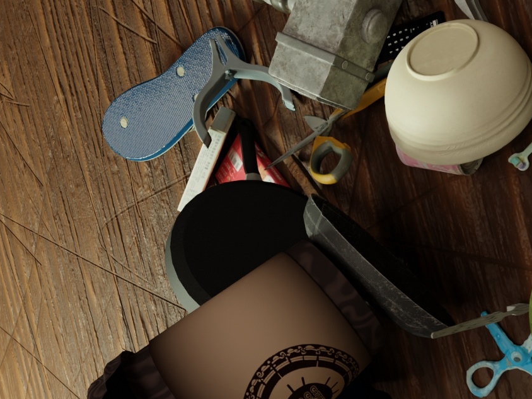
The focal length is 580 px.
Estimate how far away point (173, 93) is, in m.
0.860
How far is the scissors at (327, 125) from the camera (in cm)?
65.6
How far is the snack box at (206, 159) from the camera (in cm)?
84.9
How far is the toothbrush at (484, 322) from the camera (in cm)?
54.1
